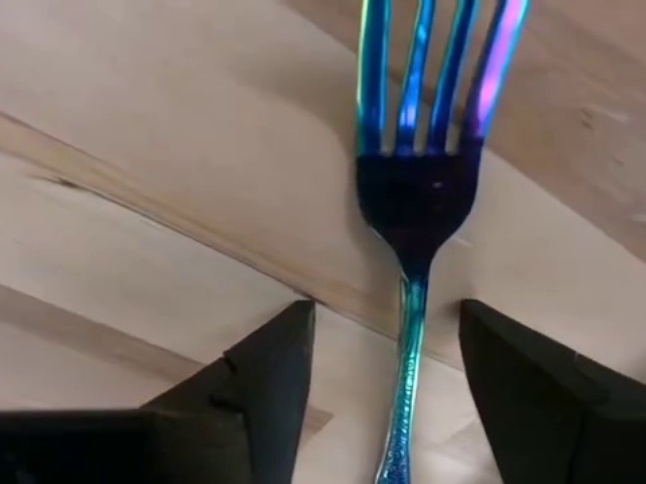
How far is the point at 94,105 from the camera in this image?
0.087 meters

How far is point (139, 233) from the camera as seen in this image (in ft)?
0.339

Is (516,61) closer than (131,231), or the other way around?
(516,61)

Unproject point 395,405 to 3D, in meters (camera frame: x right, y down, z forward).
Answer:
(0.021, 0.048, 0.128)

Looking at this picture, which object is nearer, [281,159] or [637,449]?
[637,449]

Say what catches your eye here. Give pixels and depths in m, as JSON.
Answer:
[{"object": "fork", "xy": [416, 202], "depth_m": 0.091}]

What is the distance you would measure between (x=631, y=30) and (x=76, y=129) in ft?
0.352

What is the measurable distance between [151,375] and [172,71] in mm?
89

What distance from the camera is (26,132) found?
9.0 cm

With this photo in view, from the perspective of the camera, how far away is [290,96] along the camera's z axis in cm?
8.3

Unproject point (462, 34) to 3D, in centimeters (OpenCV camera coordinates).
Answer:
(2.5, -3.8, 7.7)

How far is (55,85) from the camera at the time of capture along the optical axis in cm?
8.5

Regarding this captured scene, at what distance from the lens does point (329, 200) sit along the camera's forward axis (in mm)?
94

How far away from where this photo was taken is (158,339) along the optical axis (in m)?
0.123

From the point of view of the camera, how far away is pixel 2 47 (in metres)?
0.082

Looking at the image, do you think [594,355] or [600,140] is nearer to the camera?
[600,140]

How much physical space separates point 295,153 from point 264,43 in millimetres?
21

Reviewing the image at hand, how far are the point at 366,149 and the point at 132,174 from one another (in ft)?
0.164
